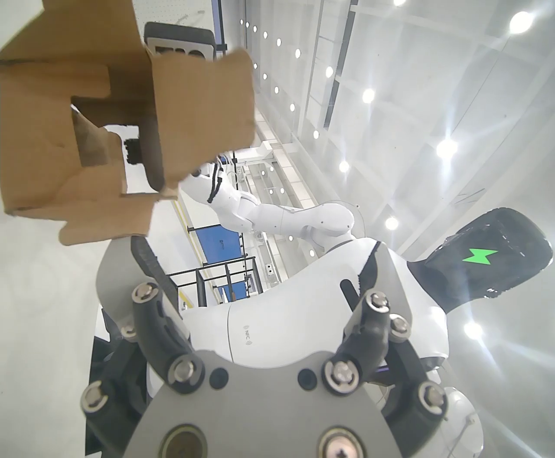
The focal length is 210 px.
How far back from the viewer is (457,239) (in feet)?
1.468

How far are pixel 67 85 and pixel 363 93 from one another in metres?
5.490

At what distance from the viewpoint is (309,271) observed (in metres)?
0.478

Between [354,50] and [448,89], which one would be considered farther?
[354,50]

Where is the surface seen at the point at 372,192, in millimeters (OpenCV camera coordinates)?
(2481, -939, 4731)

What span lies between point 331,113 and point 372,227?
3.061m

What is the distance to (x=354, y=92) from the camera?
14.524 ft

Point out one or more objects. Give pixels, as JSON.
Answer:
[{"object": "carton", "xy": [51, 129]}]

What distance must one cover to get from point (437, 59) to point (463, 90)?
658 mm

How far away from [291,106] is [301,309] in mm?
7160

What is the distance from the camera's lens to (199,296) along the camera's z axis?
242.4 centimetres

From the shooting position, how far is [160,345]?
61 mm

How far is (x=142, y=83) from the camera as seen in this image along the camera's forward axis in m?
0.110

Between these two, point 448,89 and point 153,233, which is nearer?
point 153,233

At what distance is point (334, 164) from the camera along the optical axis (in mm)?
5554

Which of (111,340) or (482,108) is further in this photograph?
(482,108)

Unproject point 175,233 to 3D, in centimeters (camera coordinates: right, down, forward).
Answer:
(-146.3, 0.8, 338.3)

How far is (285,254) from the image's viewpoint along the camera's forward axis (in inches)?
228.51
